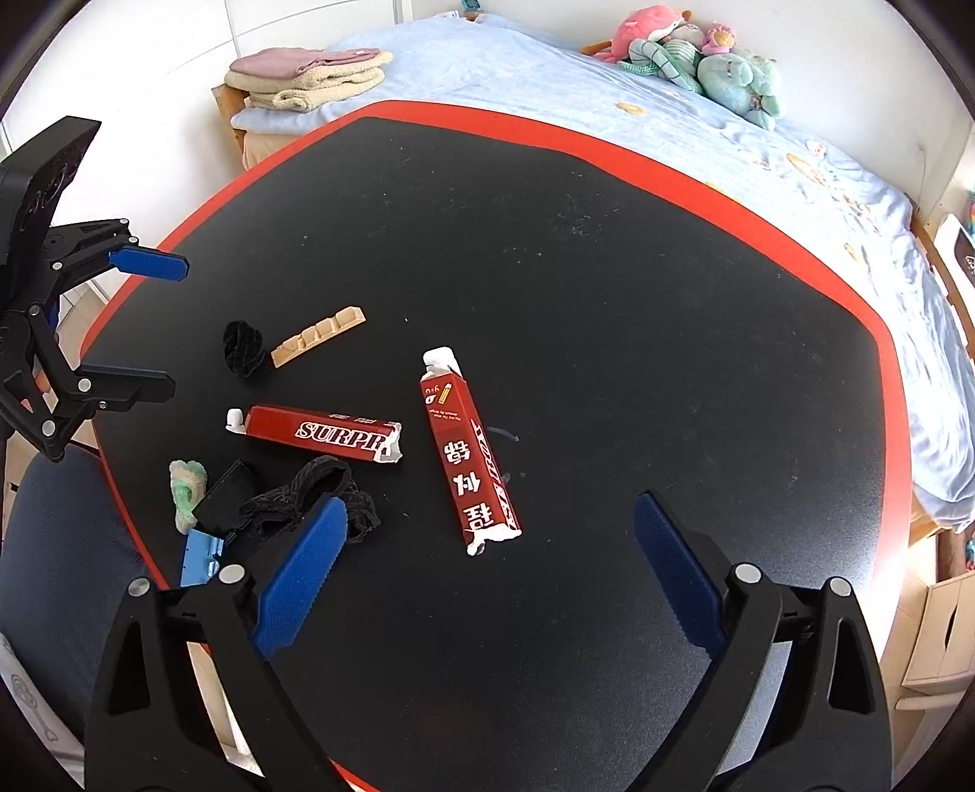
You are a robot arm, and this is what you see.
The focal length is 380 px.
the red snack wrapper at pixel <482, 501> width across: 2.1 cm
estimated depth of the red snack wrapper at pixel <482, 501>: 14.4 cm
